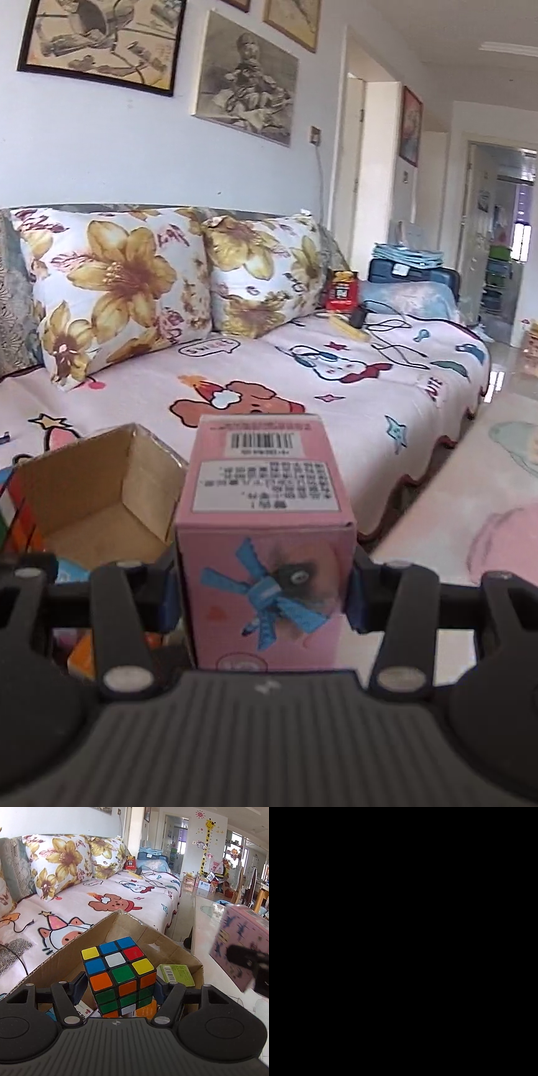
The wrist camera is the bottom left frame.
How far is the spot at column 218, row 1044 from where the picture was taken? Its depth is about 43 mm.
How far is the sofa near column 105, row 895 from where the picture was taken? Its depth is about 827 mm.
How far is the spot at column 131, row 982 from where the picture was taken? Its depth is about 101 mm.
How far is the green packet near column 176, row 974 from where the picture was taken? Its depth is about 239 mm.
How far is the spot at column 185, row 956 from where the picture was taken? Its depth is about 276 mm.
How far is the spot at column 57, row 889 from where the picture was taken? Its depth is about 652 mm.
